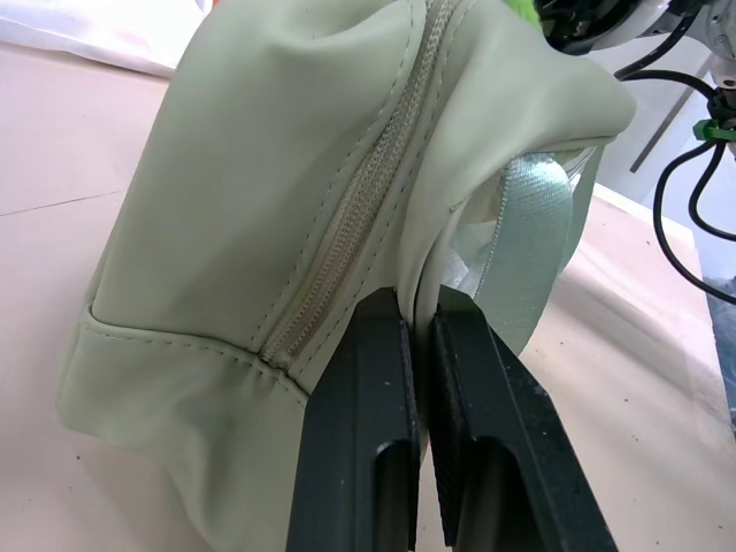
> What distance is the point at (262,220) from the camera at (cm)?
10.2 cm
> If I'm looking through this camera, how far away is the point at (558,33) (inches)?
8.4 in
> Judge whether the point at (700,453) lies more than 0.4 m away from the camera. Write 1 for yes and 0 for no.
0
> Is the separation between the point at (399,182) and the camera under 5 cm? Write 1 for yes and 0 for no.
0
